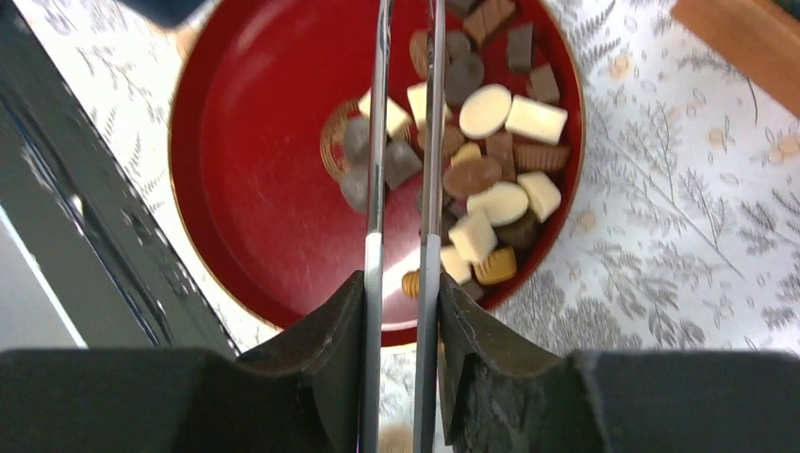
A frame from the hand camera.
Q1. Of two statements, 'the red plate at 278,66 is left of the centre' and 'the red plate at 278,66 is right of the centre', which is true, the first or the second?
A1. The first.

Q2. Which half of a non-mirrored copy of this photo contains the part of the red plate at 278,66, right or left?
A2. Left.

